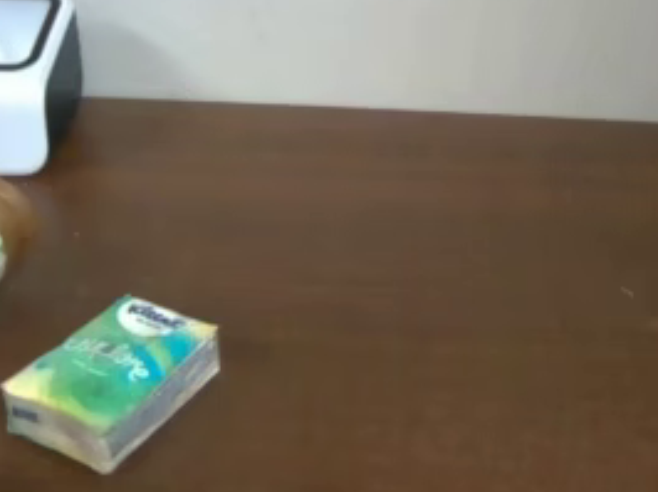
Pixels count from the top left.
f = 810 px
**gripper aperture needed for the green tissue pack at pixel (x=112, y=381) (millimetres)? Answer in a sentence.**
A gripper closing on the green tissue pack at pixel (x=112, y=381) needs an opening of about 72 mm.

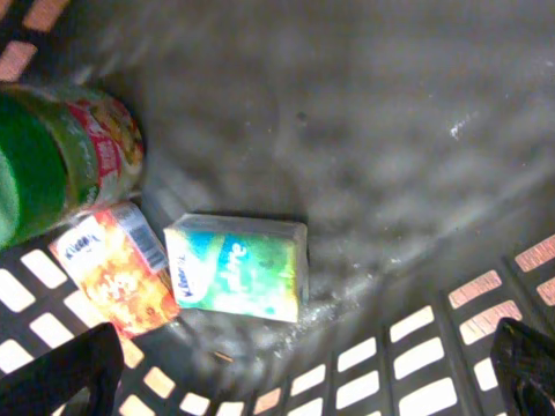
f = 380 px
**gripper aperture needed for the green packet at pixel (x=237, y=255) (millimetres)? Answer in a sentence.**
A gripper closing on the green packet at pixel (x=237, y=255) needs an opening of about 52 mm.

